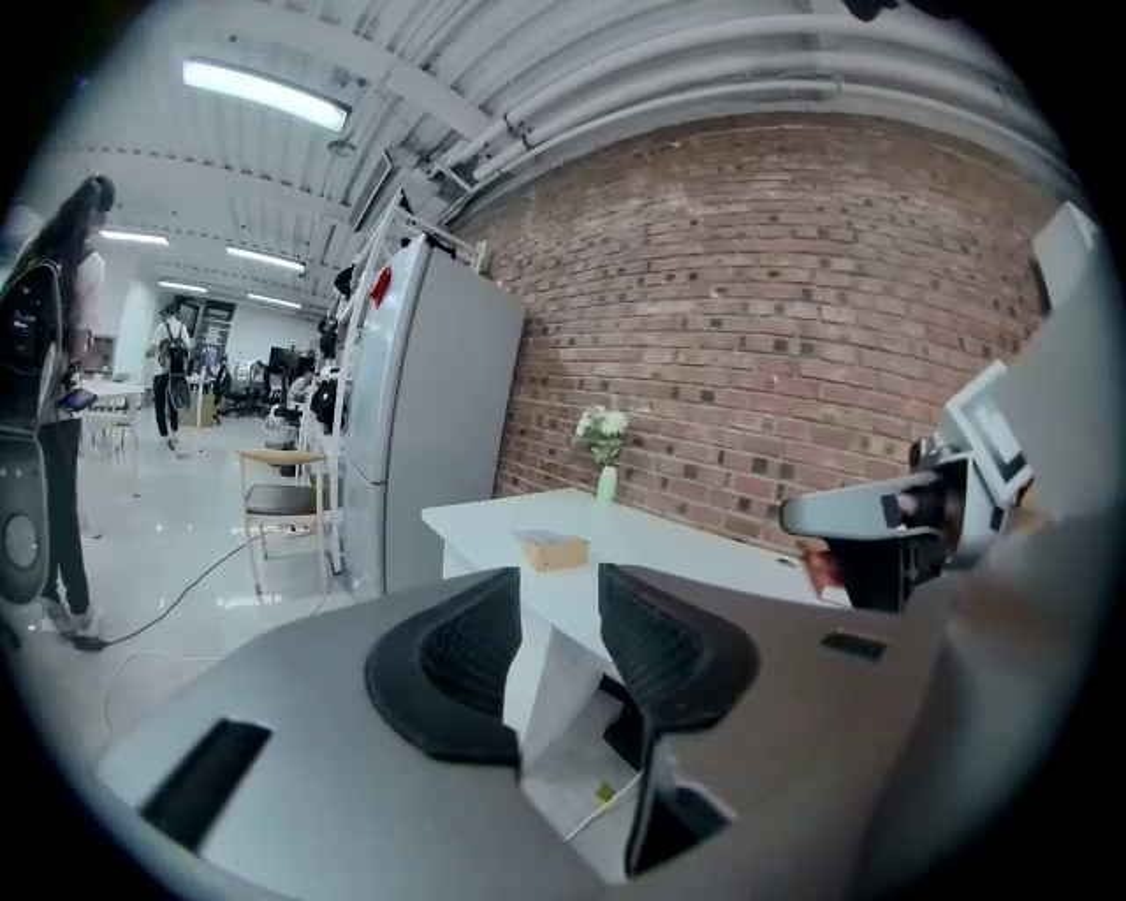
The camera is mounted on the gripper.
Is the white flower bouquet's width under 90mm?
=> Nope
